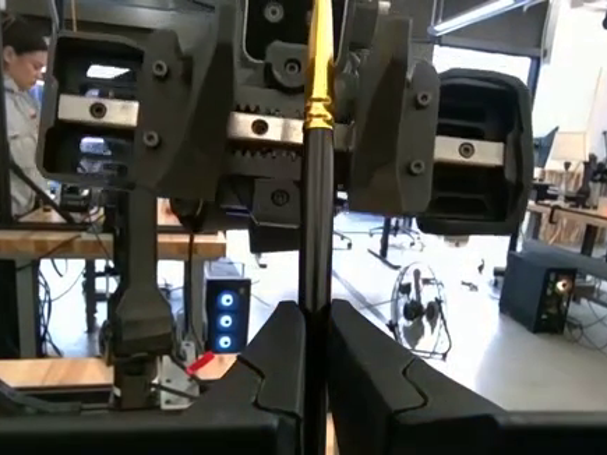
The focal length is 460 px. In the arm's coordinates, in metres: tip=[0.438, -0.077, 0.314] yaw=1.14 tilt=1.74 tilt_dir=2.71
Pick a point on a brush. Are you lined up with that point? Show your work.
Brush: pixel (316, 210)
Going straight down, the gripper lands at: (322, 325)
Error right in the picture ≈ -0.003 m
Error up in the picture ≈ 0.000 m
Picture right, in the arm's axes = (cos(yaw), sin(yaw)) = (cos(1.14), sin(1.14)) = (0.418, 0.909)
Picture up, in the arm's axes = (-sin(yaw), cos(yaw)) = (-0.909, 0.418)
Move = error right × picture right + error up × picture up = -0.003 × (0.418, 0.909) + 0.000 × (-0.909, 0.418) = (-0.001, -0.003) m
Target = tip + move = (0.438, -0.077) + (-0.001, -0.003) = (0.437, -0.080) m
Distance to move = √((-0.001)² + (-0.003)²) = 0.003 m
Lined up (within 0.02 m)? 0.003 < 0.02, so yes
